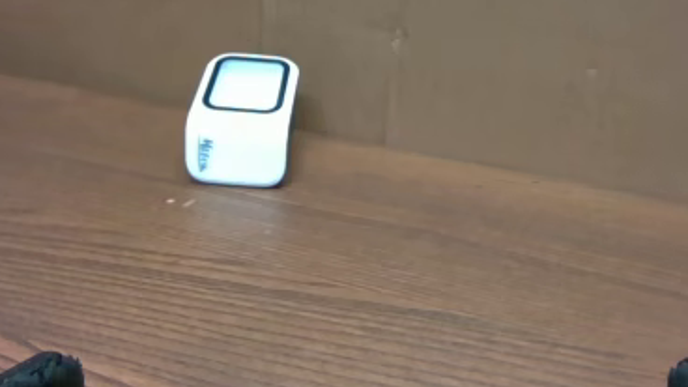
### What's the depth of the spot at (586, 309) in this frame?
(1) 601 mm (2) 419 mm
(2) 419 mm

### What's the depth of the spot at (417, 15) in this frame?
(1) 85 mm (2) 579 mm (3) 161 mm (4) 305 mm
(2) 579 mm

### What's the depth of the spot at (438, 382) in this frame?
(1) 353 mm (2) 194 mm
(1) 353 mm

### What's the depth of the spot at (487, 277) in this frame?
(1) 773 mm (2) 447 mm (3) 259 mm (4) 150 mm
(2) 447 mm

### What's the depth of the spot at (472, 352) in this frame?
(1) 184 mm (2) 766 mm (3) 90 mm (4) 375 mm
(4) 375 mm

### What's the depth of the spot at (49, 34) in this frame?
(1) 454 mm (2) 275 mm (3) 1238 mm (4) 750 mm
(4) 750 mm

